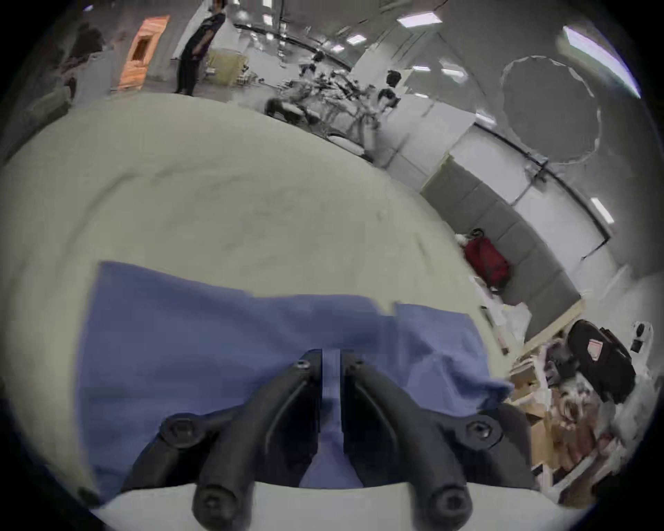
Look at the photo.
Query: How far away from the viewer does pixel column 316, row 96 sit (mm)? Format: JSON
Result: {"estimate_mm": 3498}
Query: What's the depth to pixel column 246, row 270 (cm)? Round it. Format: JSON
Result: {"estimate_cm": 17}
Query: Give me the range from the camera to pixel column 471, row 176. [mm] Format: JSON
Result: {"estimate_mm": 898}
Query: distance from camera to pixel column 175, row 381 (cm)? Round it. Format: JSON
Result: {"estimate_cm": 8}
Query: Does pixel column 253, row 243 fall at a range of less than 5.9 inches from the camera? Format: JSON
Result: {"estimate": false}
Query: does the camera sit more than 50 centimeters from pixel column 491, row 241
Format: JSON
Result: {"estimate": true}
